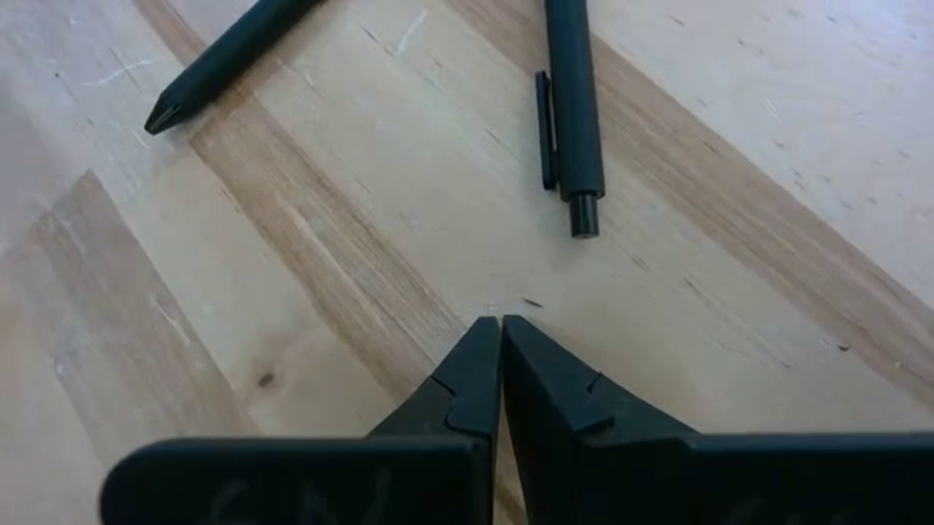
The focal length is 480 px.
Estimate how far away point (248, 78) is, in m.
0.14
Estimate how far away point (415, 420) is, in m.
0.06
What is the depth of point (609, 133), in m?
0.12
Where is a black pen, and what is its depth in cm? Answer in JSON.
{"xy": [267, 22], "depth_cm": 13.7}
